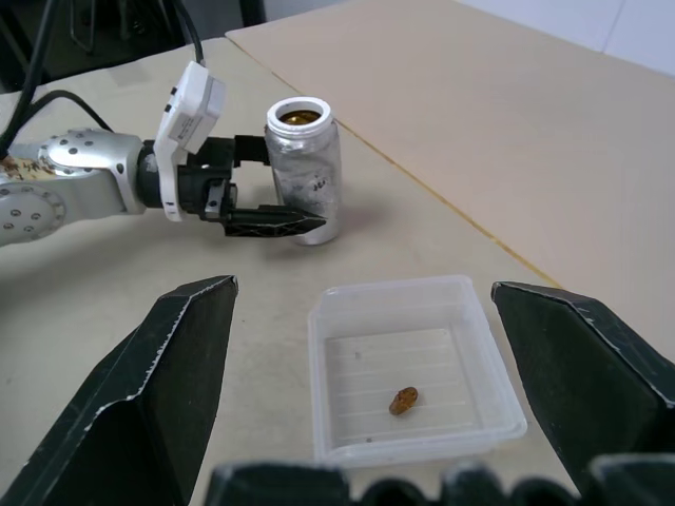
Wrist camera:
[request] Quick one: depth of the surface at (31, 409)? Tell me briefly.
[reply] The surface at (31, 409) sits 271 millimetres from the camera.
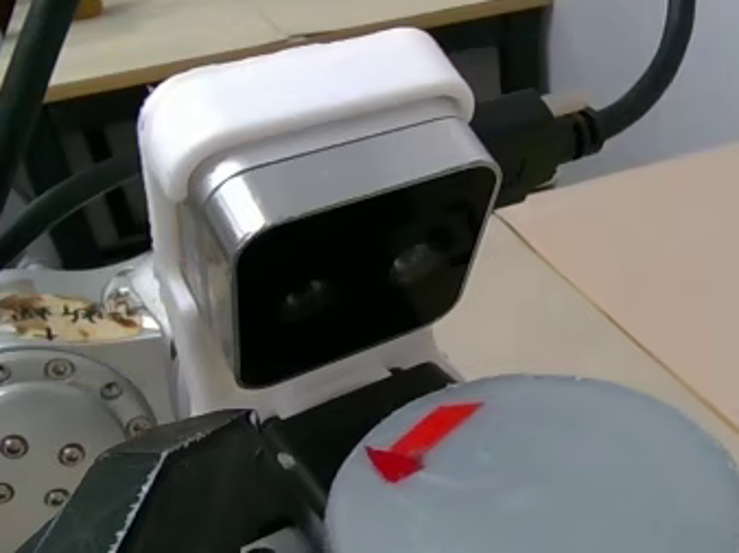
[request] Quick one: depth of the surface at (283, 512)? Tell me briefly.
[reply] The surface at (283, 512) sits 151 millimetres from the camera.
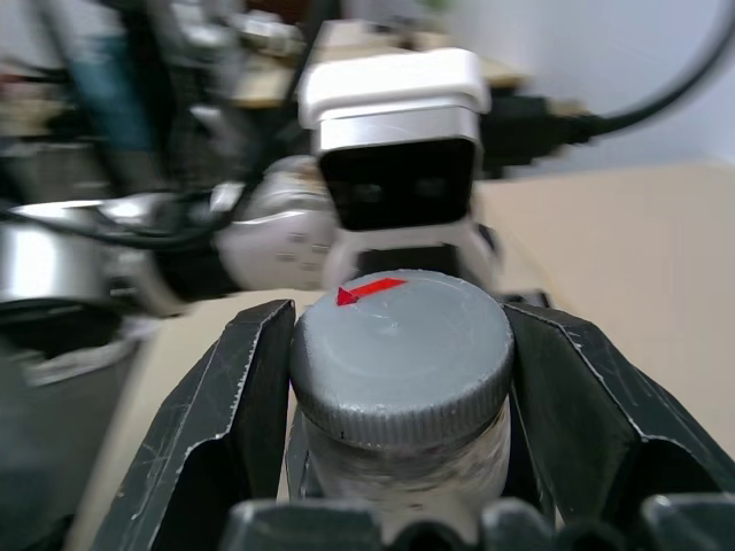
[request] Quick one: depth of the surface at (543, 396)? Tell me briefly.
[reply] The surface at (543, 396) sits 80 millimetres from the camera.
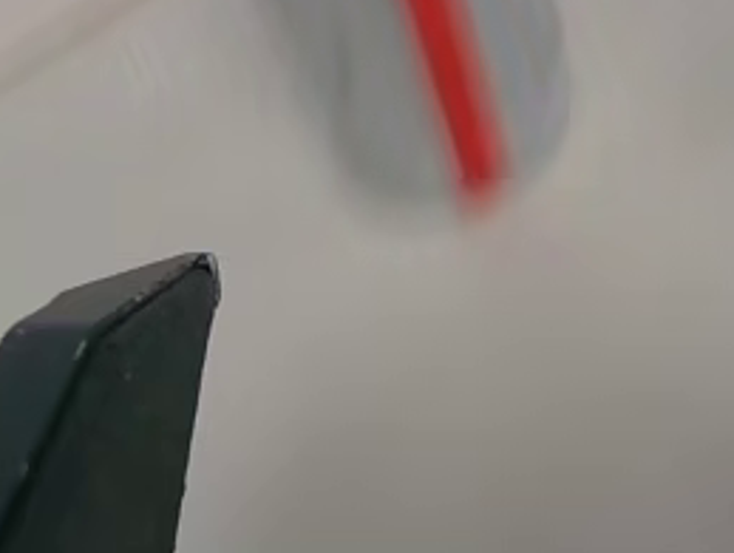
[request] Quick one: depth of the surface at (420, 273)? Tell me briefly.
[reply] The surface at (420, 273) sits 199 millimetres from the camera.
